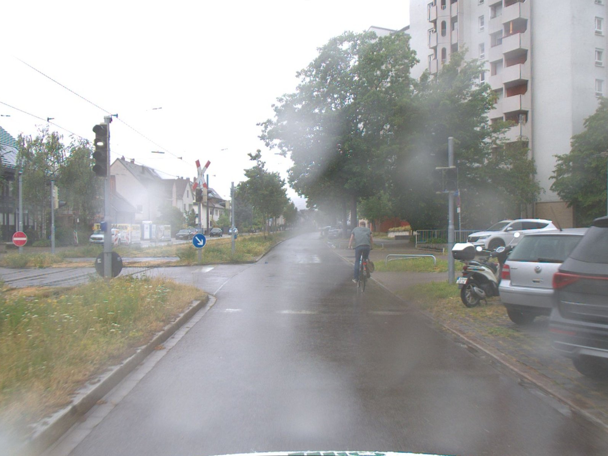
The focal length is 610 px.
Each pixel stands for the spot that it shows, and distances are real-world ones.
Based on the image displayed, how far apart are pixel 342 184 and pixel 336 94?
6.82m

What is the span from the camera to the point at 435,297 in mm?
13409

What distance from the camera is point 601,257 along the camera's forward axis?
5.55 meters

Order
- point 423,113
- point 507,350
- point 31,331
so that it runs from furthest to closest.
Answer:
point 423,113
point 507,350
point 31,331

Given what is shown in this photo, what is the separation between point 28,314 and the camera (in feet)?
26.0

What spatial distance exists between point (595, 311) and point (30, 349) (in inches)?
217

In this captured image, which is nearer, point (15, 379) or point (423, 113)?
point (15, 379)

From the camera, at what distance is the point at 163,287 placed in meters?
12.7

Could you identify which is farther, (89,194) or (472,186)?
(89,194)

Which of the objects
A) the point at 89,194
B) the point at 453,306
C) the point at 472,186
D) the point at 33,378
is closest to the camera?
the point at 33,378

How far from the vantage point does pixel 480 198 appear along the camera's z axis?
4585 centimetres

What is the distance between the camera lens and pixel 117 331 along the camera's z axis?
804cm

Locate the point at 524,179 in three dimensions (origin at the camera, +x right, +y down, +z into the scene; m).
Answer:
(18.49, -3.87, 51.41)

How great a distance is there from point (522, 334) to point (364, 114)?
35073mm

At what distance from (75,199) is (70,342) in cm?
4671

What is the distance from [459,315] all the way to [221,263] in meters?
16.1

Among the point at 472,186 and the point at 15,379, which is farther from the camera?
the point at 472,186

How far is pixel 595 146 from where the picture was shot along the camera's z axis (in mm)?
48518

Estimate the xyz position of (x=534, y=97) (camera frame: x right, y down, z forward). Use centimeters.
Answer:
(2106, -1132, 5584)

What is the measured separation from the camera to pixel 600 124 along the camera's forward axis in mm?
48061

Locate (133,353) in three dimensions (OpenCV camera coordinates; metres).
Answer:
(-1.91, 1.35, 6.89)

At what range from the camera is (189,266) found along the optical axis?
80.5 feet

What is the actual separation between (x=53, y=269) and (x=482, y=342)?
2053 centimetres
